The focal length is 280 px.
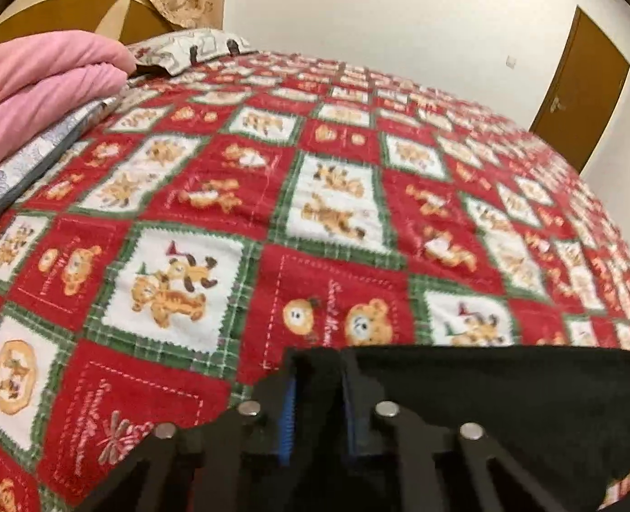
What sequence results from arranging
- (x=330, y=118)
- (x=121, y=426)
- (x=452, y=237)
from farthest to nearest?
(x=330, y=118)
(x=452, y=237)
(x=121, y=426)

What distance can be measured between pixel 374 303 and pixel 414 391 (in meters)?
0.06

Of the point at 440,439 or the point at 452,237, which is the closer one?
the point at 440,439

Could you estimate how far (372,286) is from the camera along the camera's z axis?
0.19 metres

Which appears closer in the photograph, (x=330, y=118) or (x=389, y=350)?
(x=389, y=350)

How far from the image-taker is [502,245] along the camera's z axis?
0.883 ft

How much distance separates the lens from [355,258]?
201 millimetres

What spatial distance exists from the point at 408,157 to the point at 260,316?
312 millimetres

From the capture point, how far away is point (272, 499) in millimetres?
85

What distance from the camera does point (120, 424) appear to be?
0.312 ft

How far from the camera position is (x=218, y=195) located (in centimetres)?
22.3

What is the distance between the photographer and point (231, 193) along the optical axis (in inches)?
8.97

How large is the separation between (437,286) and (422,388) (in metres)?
0.09

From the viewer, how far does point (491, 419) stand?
0.12 metres

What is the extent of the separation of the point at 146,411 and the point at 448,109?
996 mm

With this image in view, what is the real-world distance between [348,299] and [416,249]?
0.282ft

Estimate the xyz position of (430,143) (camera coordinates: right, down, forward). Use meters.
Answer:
(0.201, -0.204, 0.438)

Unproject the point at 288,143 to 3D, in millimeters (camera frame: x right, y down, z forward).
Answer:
(-31, -133, 312)

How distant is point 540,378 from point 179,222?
298mm

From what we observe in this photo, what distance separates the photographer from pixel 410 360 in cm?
14.5

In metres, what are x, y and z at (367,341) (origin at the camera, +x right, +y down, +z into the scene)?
(0.031, 0.049, 0.156)

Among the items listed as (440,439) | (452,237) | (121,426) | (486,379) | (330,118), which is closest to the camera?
(440,439)

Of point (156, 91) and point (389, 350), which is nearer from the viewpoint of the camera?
point (389, 350)
